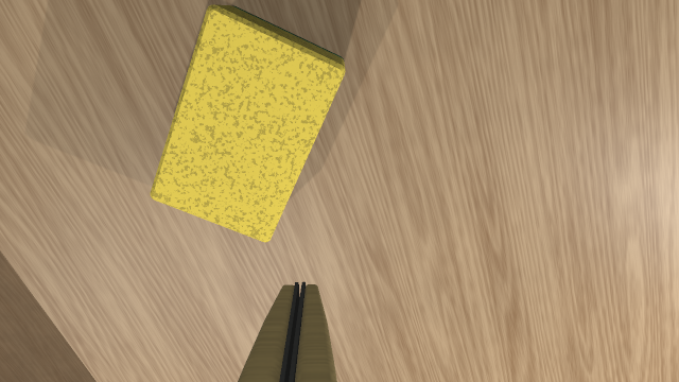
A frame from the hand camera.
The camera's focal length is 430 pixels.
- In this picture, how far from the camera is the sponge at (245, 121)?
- Roughly 20.0 cm
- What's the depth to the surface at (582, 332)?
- Roughly 30.2 cm
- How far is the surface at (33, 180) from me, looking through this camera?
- Roughly 25.5 cm
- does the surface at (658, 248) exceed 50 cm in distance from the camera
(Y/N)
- N
